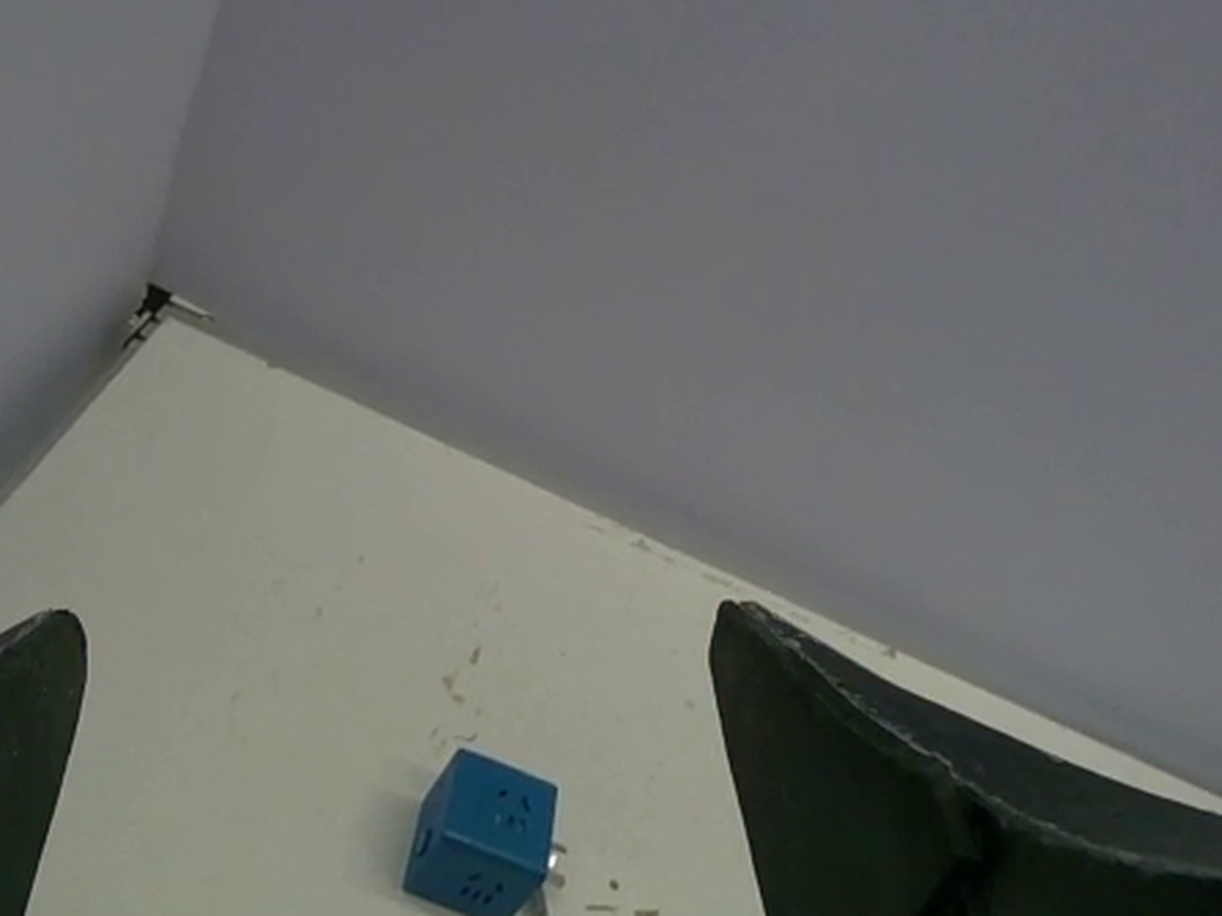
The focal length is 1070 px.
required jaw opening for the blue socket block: 0.071 metres
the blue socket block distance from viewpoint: 0.531 metres
